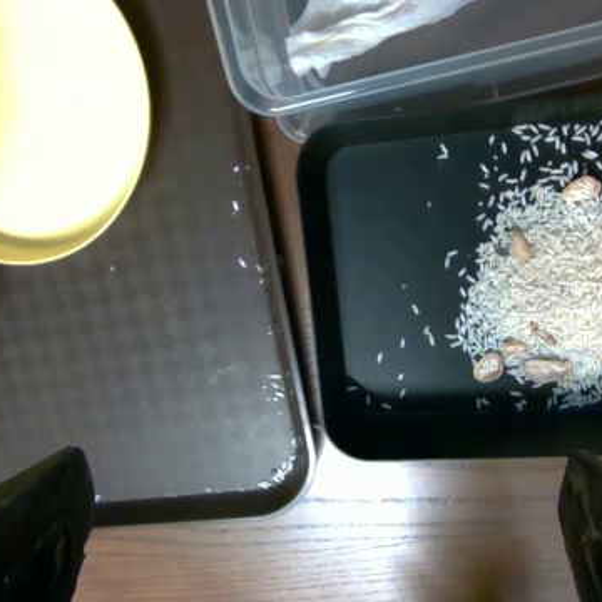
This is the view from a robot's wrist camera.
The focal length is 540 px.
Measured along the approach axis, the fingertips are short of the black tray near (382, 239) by 23.5 centimetres.
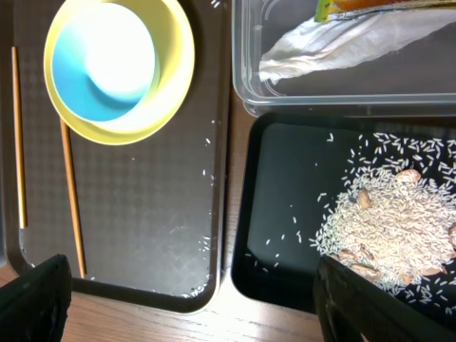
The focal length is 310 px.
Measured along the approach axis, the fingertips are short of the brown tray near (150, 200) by 24.7 centimetres.
